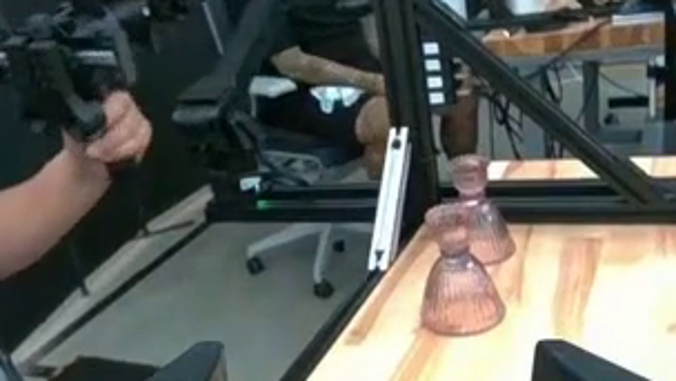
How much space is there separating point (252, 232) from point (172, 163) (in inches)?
22.94

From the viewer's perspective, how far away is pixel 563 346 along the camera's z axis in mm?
101

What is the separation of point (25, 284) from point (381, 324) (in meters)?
2.283

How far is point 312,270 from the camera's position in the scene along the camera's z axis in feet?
8.846

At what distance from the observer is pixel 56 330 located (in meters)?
2.558

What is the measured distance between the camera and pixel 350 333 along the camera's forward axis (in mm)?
582

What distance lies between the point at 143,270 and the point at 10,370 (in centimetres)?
75.8

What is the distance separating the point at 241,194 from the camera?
87.4 centimetres

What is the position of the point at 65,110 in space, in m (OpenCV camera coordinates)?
(-0.223, -0.065, 0.596)

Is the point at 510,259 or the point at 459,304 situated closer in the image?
the point at 459,304

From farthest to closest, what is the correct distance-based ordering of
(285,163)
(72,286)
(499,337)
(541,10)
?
(72,286)
(541,10)
(285,163)
(499,337)

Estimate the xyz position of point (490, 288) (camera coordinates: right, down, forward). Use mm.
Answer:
(120, 78, 571)

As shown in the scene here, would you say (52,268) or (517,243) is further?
(52,268)

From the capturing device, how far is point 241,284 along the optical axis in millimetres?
2704

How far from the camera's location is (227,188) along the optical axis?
87.1 cm

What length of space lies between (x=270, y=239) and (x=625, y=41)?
170.8 centimetres

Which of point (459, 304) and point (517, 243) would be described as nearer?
point (459, 304)

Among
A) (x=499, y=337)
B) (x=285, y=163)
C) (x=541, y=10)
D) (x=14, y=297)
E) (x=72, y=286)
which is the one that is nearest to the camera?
(x=499, y=337)

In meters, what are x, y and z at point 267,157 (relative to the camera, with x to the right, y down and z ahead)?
(-0.084, -0.039, 0.875)

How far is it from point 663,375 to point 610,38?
122.8 cm

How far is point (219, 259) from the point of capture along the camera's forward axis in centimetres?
294.2

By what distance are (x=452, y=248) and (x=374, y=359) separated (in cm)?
10.4

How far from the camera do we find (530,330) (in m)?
0.541
